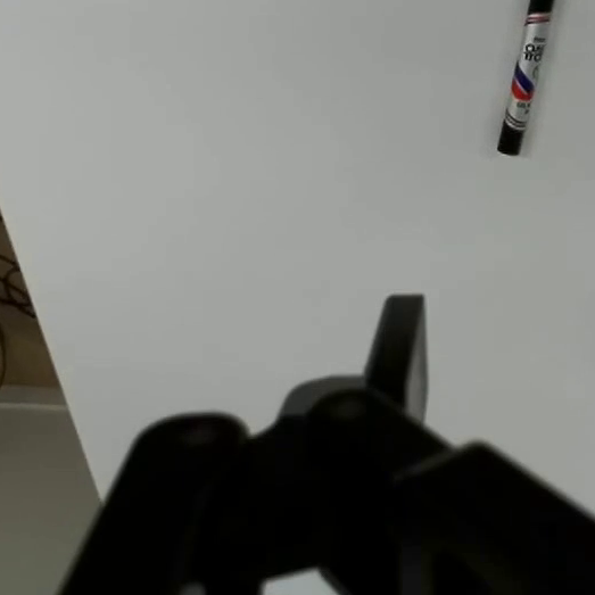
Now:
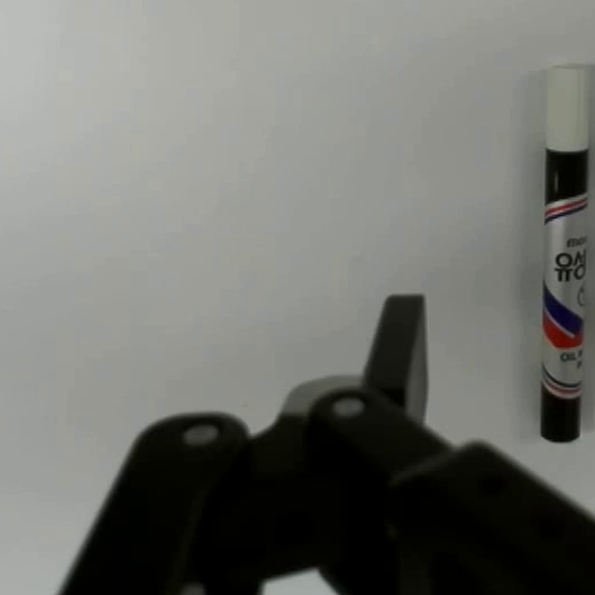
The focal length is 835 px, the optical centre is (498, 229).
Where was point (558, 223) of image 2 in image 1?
[531, 26]
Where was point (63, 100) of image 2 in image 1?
out of view
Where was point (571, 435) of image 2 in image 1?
[514, 151]
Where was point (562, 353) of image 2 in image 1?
[519, 102]
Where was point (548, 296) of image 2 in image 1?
[518, 67]
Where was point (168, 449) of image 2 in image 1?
on the gripper
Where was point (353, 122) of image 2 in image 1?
out of view
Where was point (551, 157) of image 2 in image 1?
out of view
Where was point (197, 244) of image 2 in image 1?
out of view
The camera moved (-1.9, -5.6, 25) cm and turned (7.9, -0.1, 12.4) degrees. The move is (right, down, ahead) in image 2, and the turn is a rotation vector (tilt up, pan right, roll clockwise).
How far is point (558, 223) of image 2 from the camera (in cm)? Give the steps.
In image 1: (531, 26)
Lens distortion: small
Corrected for the turn = (531, 26) rotated by (-7.9, 0.1, -12.4) degrees = (501, 141)
Shift in y = 141 - 223 = -82 px
Pixels from centre = 141 - 229 = -88 px
Depth = (focal length · move down - pixels from centre · move ahead) / shift = (835 · (-5.6) - (-88) · 25) / (-82) = (-4676 - (-2200)) / (-82) = -2476 / (-82) = 30.2 cm
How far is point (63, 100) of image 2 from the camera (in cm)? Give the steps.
In image 1: out of view, so can't triangulate
Estimated depth ≈ 30.2 cm
